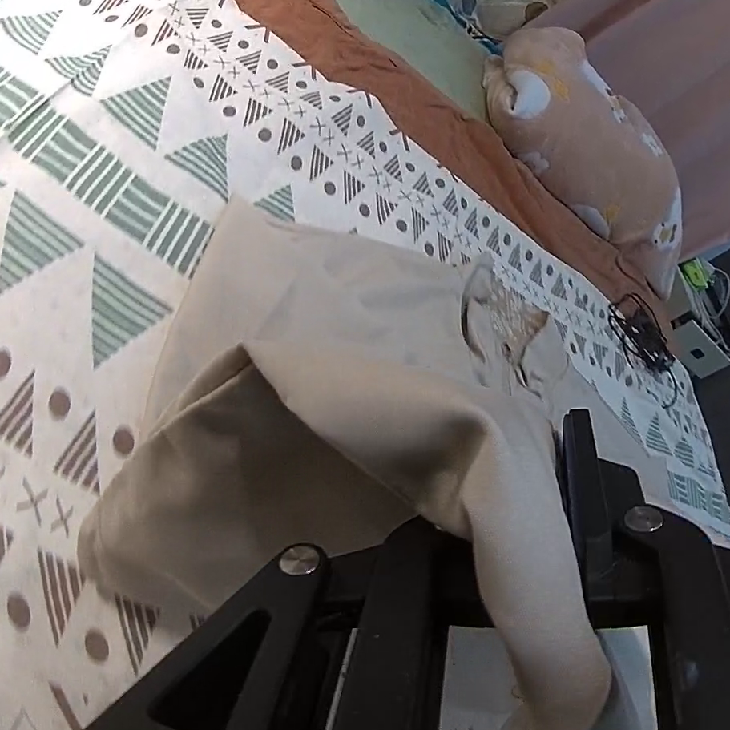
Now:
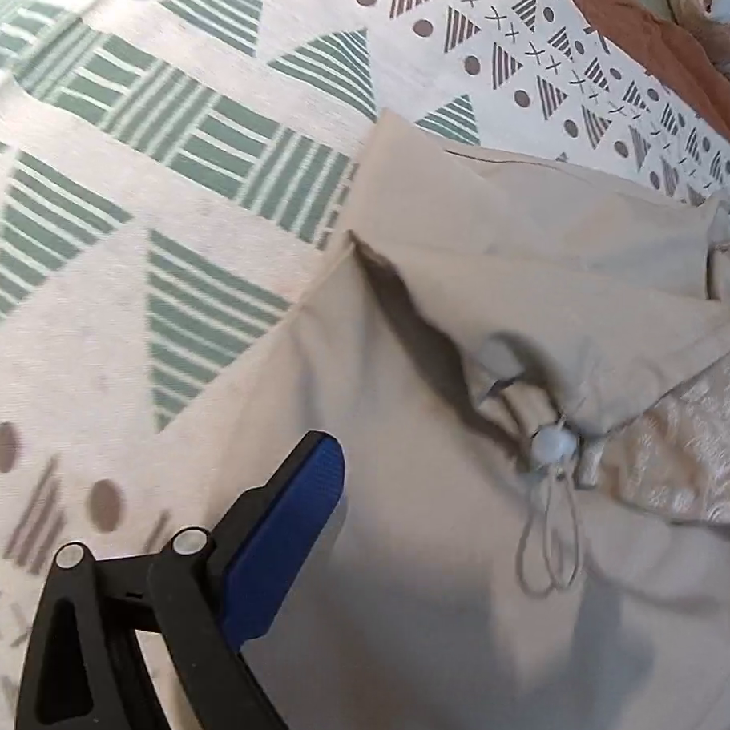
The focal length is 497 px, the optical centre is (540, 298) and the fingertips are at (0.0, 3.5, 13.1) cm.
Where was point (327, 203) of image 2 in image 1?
[195, 252]
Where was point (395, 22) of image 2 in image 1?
[246, 129]
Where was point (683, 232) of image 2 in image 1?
[442, 286]
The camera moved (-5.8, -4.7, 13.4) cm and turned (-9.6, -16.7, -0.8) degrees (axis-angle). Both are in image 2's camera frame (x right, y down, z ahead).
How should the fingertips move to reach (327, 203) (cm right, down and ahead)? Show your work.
In image 1: (195, 252)
Lens distortion: too large to triangulate
Depth ≈ 20.3 cm
Right of the camera ≈ -9.5 cm
Down from the camera ≈ -4.2 cm
From the fingertips = (right, down, depth) − fingertips = (-9.5, -4.2, 20.3) − (0.0, 3.5, 13.1) = (-9.5, -7.7, 7.2) cm
Between the fingers? no
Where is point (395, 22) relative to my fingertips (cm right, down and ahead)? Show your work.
In image 1: (246, 129)
Lens distortion: too large to triangulate
Depth ≈ 27.1 cm
Right of the camera ≈ -9.3 cm
Down from the camera ≈ -17.6 cm
From the fingertips = (right, down, depth) − fingertips = (-9.3, -17.6, 27.1) − (0.0, 3.5, 13.1) = (-9.3, -21.1, 14.0) cm
Between the fingers? no
